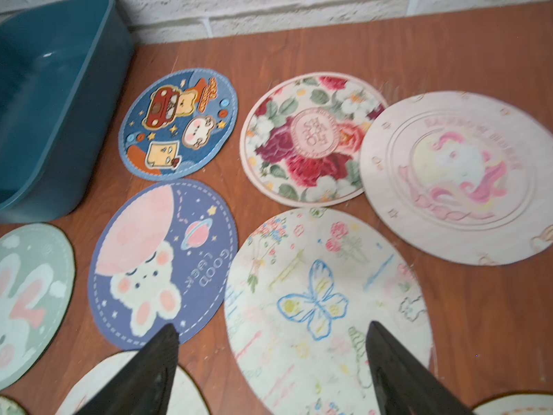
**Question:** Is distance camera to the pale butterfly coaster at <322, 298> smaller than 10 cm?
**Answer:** No

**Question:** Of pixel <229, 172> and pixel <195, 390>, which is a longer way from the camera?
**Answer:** Pixel <229, 172>

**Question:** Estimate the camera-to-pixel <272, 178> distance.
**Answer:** 26.3 cm

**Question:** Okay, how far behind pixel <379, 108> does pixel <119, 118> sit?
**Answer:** 8.6 cm

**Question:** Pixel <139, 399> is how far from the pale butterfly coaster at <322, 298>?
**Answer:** 16.6 cm

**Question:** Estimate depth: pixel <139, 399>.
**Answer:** 7.0 cm

